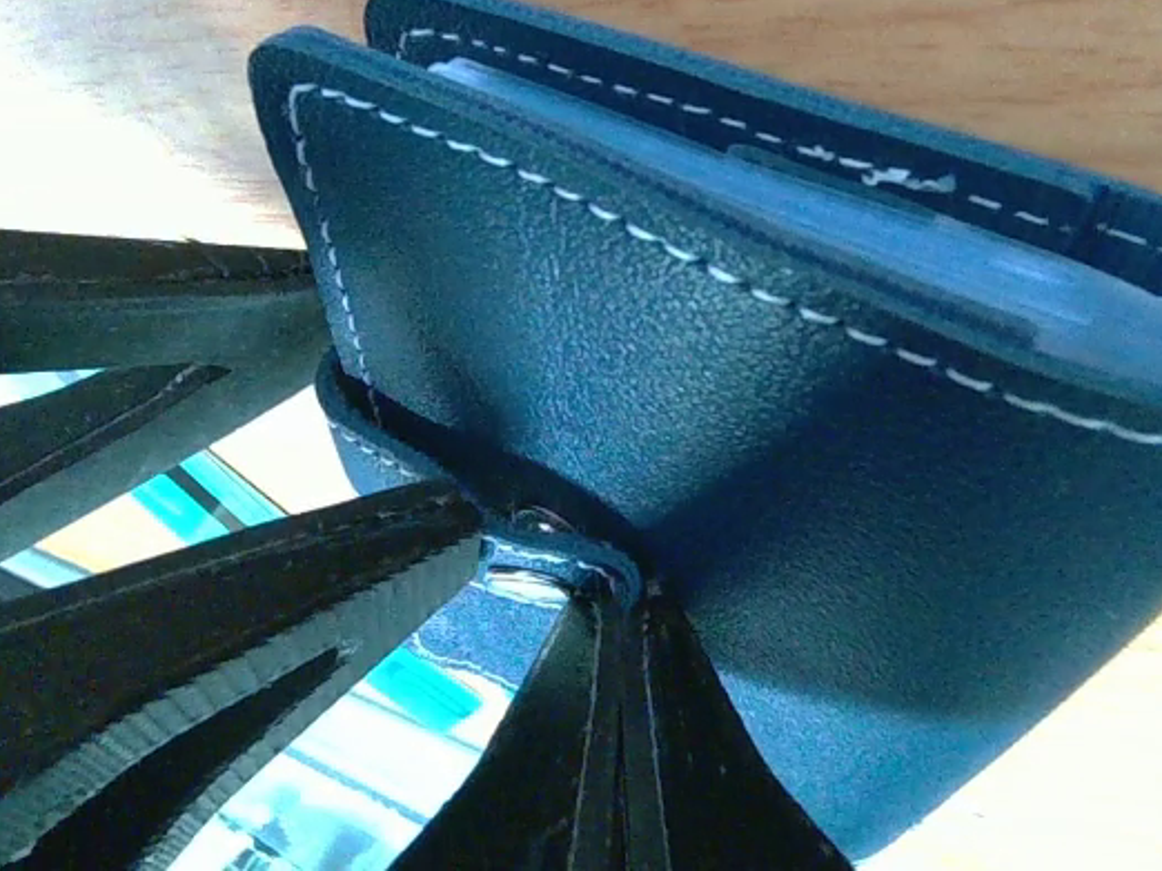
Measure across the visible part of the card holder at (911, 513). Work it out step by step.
Physical size ≈ 7.6 cm
Opposite edges: (366, 21), (1152, 613)
Size in pixels = sqrt((1152 - 366)^2 + (613 - 21)^2) = 984 px
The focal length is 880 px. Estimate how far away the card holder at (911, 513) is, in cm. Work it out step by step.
Distance = focal length * physical size / size in pixels = 880 * 7.6 / 984 = 6.8 cm
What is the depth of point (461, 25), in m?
0.07
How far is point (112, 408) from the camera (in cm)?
9.6
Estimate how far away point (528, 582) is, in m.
0.09
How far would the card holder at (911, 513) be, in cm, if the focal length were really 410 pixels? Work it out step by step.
Distance = focal length * physical size / size in pixels = 410 * 7.6 / 984 = 3.2 cm
